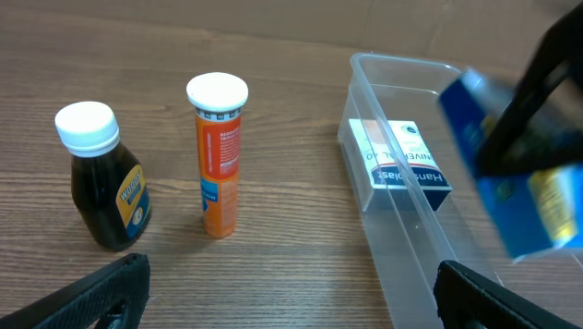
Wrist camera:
| the point at (441, 144) camera range (m) | 0.401 |
| deeper object, the point at (139, 60) vs the point at (326, 146) | point at (139, 60) |
| which farther the point at (302, 309) or the point at (344, 23) | point at (344, 23) |
| the point at (201, 307) distance from lens (m) | 0.212 |
